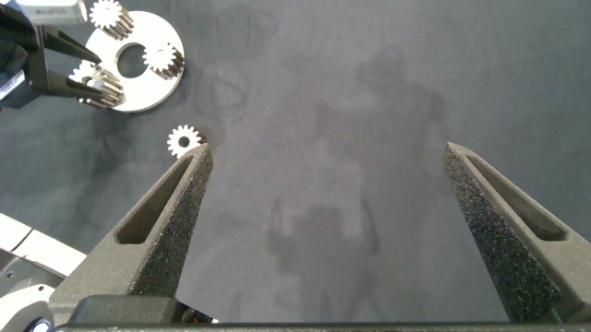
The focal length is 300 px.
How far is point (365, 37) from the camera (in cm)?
38.9
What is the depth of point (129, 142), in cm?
39.6
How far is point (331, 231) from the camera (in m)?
0.368
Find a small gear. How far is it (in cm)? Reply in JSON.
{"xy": [183, 142], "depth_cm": 37.2}
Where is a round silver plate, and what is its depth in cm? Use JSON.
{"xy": [149, 88], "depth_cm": 39.2}
